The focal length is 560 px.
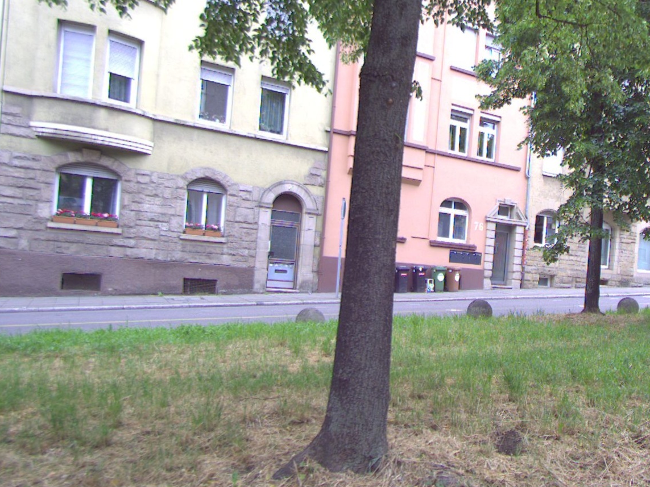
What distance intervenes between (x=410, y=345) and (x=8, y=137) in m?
13.6

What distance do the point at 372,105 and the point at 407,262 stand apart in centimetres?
1710

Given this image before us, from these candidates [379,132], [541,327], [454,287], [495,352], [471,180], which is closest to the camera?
[379,132]

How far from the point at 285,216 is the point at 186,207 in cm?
305

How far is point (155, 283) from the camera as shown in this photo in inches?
680

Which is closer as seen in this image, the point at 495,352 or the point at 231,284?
the point at 495,352

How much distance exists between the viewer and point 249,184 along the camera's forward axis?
60.1 ft

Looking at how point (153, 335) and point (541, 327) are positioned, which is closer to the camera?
point (153, 335)

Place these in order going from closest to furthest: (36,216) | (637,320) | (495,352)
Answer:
(495,352) < (637,320) < (36,216)

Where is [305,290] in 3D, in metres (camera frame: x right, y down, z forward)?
(-0.59, 1.43, 18.04)

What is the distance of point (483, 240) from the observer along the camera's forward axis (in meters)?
21.7

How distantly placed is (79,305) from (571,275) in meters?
18.9

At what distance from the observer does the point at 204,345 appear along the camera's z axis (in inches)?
263

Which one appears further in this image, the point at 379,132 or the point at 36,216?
the point at 36,216

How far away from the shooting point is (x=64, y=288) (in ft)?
53.8

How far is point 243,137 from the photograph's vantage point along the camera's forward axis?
1823 centimetres

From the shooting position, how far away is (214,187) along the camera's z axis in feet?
60.6

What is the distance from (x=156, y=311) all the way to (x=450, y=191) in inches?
487

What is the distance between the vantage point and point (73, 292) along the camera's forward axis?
16.2m

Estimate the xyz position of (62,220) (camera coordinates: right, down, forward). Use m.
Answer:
(-6.96, -0.56, 16.44)

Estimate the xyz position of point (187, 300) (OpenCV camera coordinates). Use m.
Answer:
(-3.48, 1.42, 15.25)

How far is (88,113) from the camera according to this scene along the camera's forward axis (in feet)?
53.3

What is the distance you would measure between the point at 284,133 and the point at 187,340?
12854 mm
